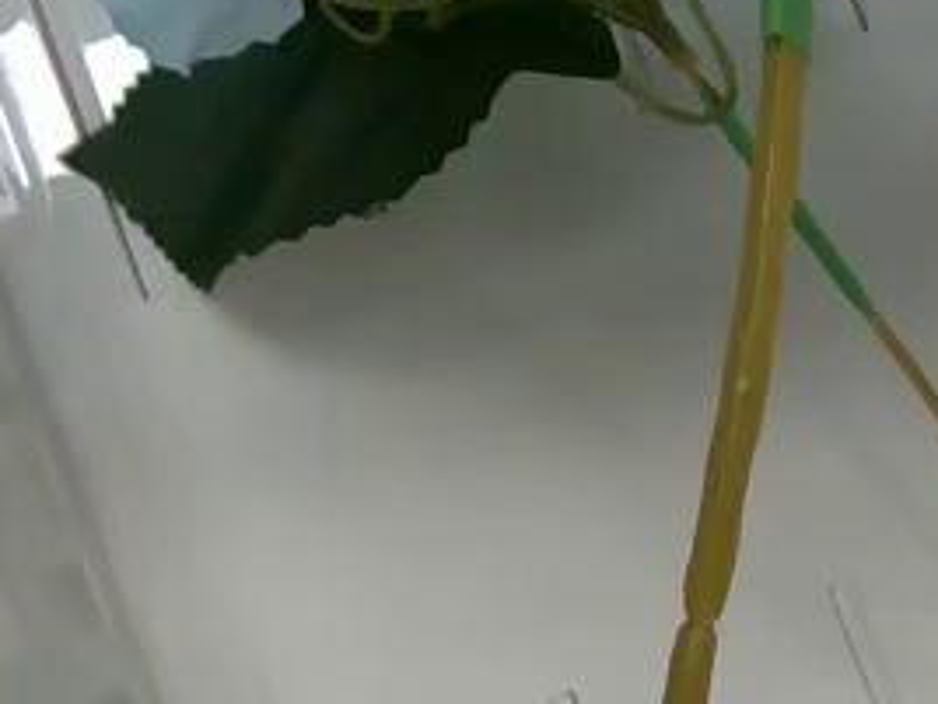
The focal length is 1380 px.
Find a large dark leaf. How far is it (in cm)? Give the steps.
Pixel: (222, 162)
Edge pixels: (124, 207), (561, 2)
Size in the image = √((561 − 124)² + (207 − 2)²) = 483 px
True size ≈ 9.8 cm
Distance = focal length × true size ÷ size in the image = 1380 × 9.8 ÷ 483 = 28.0 cm
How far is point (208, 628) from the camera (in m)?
0.276
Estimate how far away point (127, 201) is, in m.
0.277
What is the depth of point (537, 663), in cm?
27.8
